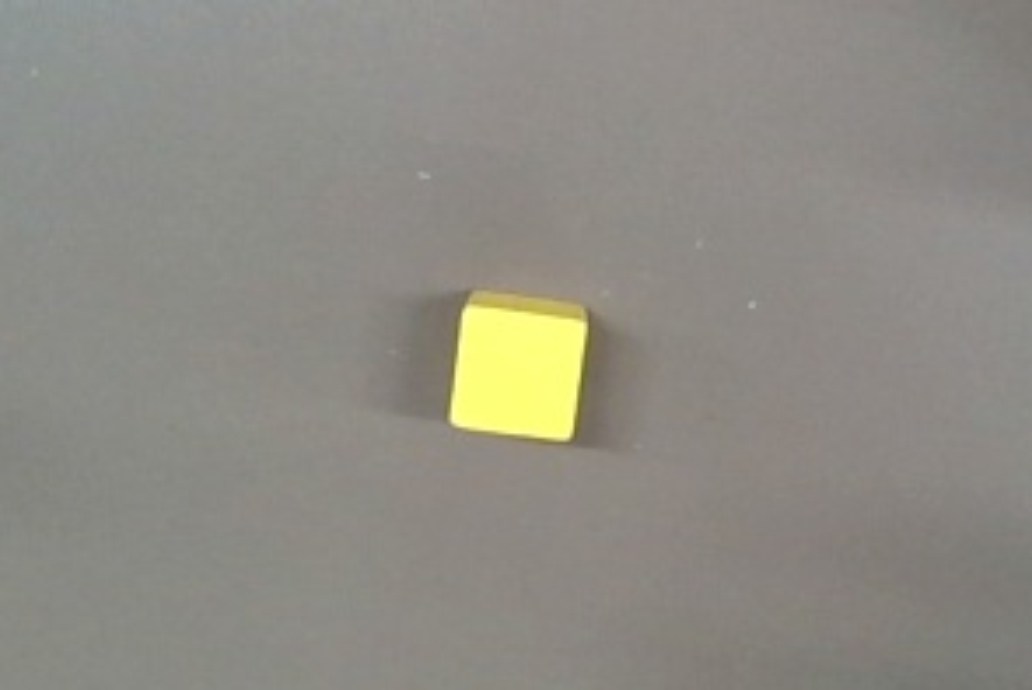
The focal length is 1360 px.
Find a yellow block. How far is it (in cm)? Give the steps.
Position in the image: (516, 383)
Opposite edges: (510, 432), (528, 300)
Size in the image = √((528 − 510)² + (432 − 300)²) = 133 px
Physical size ≈ 5.3 cm
Distance from the camera = focal length × physical size ÷ size in the image = 1360 × 5.3 ÷ 133 = 54.2 cm
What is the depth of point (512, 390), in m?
0.540
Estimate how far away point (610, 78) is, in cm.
57.5
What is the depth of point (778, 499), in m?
0.600
